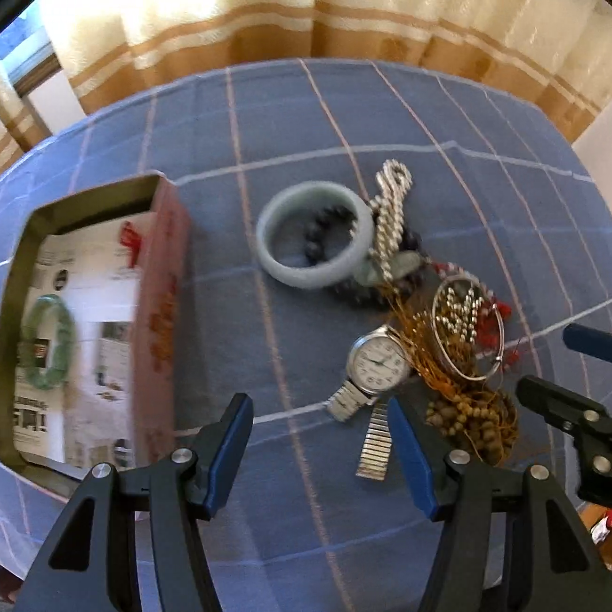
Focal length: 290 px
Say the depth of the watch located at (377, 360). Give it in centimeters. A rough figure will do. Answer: 16
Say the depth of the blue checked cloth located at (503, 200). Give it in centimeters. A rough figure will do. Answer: 21
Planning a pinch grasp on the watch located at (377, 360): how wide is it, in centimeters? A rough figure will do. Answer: 3
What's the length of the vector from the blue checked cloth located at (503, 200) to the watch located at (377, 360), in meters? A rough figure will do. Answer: 0.20
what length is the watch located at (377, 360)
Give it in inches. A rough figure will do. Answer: 2
